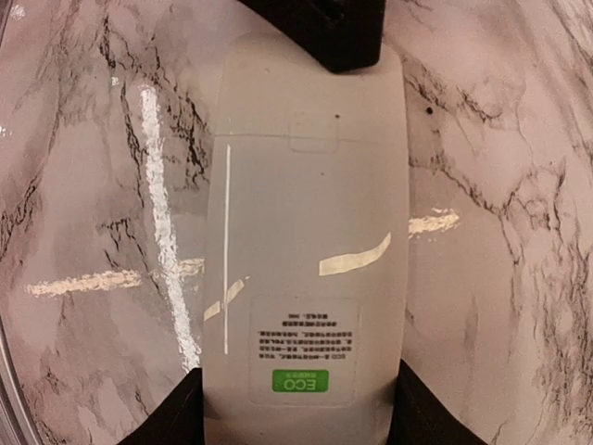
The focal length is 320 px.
Query: What's the distance to point 45,292 from the camera position? Give it in cm.
Result: 9.6 centimeters.
Query: Depth estimate for point 108,214, please. Give it in cm.
Result: 9.8 centimeters.
Query: If you stretched a string from point 259,211 straight to point 90,200, how long would it be? Give it in cm.
Result: 6.5 centimeters.
